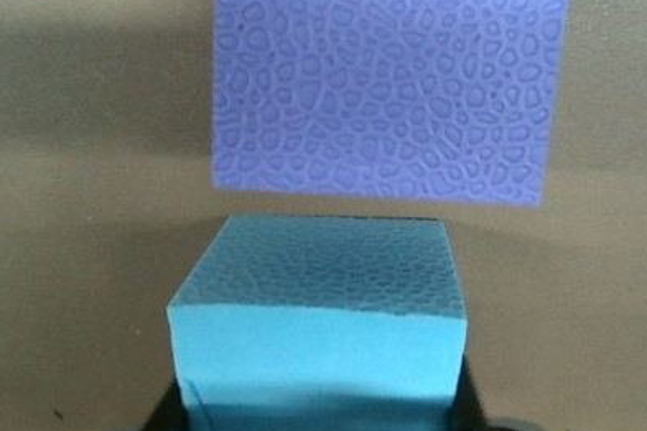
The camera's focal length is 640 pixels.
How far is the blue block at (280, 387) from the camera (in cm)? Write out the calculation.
Physical size: about 5.5 cm
Edges: (180, 387), (455, 387)
Apparent size = 455 - 180 = 275 px
Depth = focal length * physical size / apparent size = 640 * 5.5 / 275 = 12.8 cm
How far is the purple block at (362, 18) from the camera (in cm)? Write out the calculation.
Physical size: about 5.5 cm
Edges: (216, 9), (562, 31)
Apparent size = sqrt((562 - 216)^2 + (31 - 9)^2) = 347 px
Depth = focal length * physical size / apparent size = 640 * 5.5 / 347 = 10.1 cm
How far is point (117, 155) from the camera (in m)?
0.17
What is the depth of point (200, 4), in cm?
16.0
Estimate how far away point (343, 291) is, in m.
0.13
